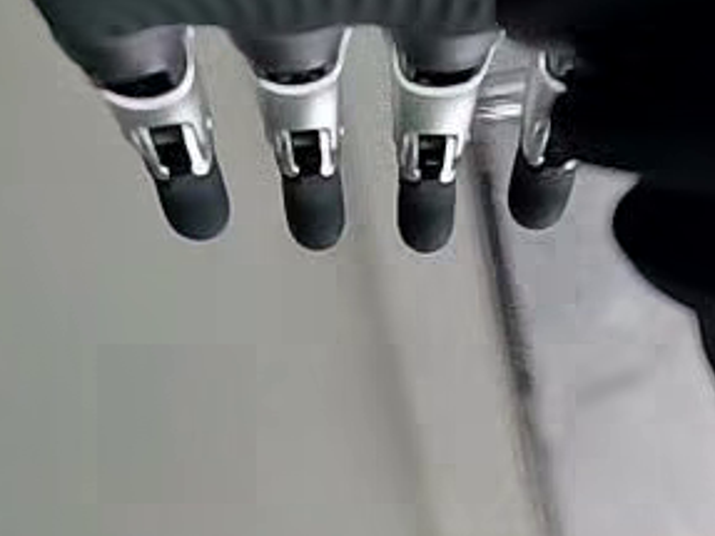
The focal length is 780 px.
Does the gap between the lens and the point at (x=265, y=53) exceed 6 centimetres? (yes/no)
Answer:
Yes
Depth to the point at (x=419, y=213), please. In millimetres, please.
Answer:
190
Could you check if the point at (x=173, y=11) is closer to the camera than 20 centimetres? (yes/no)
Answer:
Yes
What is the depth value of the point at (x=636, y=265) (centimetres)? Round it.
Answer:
8
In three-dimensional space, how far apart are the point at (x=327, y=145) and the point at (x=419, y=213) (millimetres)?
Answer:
29
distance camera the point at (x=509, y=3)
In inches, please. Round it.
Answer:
3
